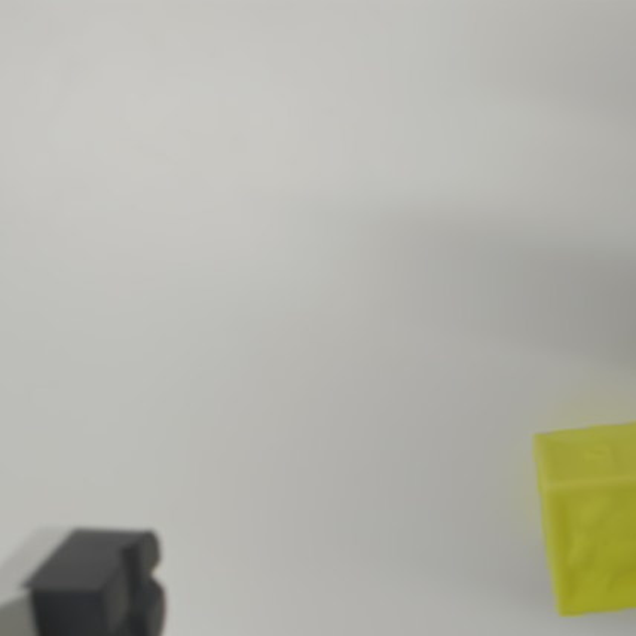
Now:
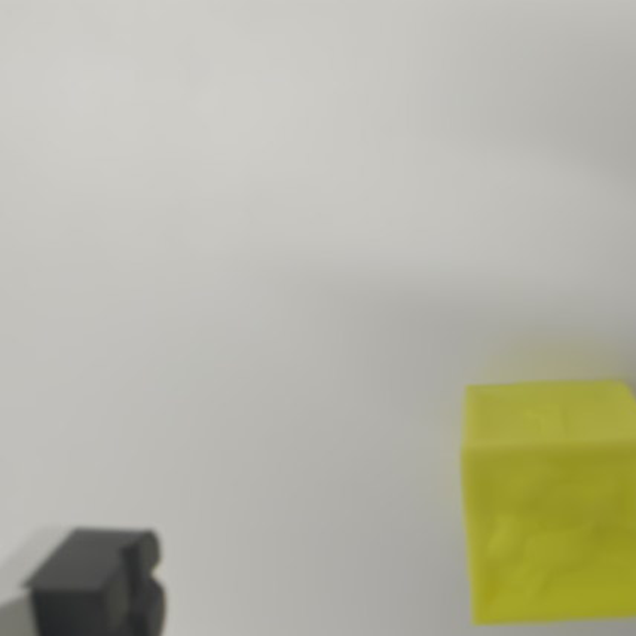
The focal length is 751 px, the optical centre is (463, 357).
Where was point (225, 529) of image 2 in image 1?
[354, 555]
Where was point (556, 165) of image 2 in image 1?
[594, 266]
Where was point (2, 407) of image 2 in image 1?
[183, 473]
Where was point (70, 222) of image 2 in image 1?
[233, 333]
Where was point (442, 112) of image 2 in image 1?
[506, 233]
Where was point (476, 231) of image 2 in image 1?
[536, 318]
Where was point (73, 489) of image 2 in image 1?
[238, 532]
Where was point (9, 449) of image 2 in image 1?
[189, 504]
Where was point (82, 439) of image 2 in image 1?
[244, 493]
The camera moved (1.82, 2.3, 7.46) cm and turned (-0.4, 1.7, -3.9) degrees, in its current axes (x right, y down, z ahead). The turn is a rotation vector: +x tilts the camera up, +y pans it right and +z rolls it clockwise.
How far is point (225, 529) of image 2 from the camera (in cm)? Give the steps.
In image 1: (354, 555)
Lens distortion: small
Corrected for the turn = (354, 555) rotated by (0.4, -1.7, 3.9) degrees = (318, 542)
Shift in x = 318 - 225 = 93 px
Pixels from centre = 318 - 463 = -145 px
Depth = (focal length * move right - pixels from centre * move ahead) / shift = (751 * 1.82 - (-145) * 7.46) / 93 = (1366.82 - (-1081.7)) / 93 = 2448.52 / 93 = 26.3 cm
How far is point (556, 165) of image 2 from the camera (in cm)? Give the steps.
In image 1: (594, 266)
Lens distortion: small
Corrected for the turn = (594, 266) rotated by (0.4, -1.7, 3.9) degrees = (577, 269)
Shift in y = 269 - 165 = 104 px
Pixels from centre = 269 - 357 = -88 px
Depth = (focal length * move down - pixels from centre * move ahead) / shift = (751 * 2.3 - (-88) * 7.46) / 104 = (1727.3 - (-656.48)) / 104 = 2383.78 / 104 = 22.9 cm
